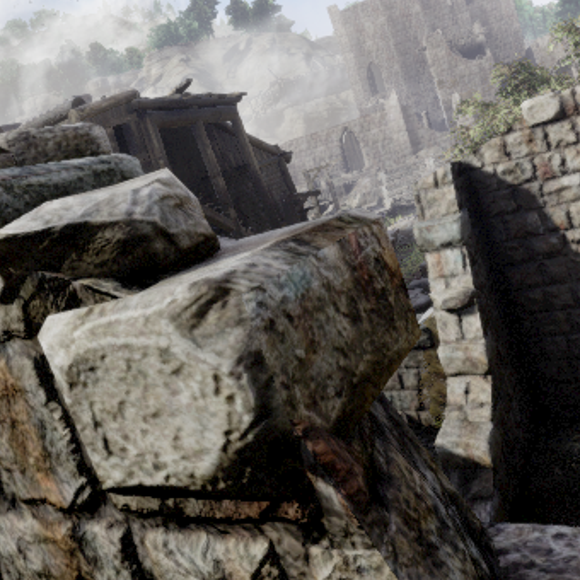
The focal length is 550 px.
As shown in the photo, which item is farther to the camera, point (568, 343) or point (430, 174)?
point (568, 343)

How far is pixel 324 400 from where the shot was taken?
119cm

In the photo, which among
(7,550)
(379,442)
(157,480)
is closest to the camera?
(157,480)

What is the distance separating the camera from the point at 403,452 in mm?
1516

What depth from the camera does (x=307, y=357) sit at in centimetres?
117

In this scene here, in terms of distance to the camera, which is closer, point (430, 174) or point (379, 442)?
point (379, 442)

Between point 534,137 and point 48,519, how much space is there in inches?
369

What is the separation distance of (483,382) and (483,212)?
122 inches

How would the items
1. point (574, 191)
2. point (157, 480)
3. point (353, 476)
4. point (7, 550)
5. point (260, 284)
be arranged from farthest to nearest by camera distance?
point (574, 191), point (7, 550), point (157, 480), point (353, 476), point (260, 284)

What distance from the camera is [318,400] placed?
1.17 metres

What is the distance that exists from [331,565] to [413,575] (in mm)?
154

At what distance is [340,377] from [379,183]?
43.8 m

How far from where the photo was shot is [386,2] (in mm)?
59776

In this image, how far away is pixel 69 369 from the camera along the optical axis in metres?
1.31

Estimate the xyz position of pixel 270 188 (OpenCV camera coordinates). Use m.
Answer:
(-0.89, -4.73, 24.81)

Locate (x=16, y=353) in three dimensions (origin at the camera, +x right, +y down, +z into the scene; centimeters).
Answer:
(-70, 15, 149)

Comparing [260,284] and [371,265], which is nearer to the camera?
[260,284]

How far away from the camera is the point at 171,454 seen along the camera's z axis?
4.06 ft

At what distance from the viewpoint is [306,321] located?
3.87ft

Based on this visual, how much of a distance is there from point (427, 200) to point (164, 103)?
10.9 m

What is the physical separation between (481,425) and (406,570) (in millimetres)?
7895

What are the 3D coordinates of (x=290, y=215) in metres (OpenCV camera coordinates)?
(0.04, -2.69, 19.26)

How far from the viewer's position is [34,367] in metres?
1.46
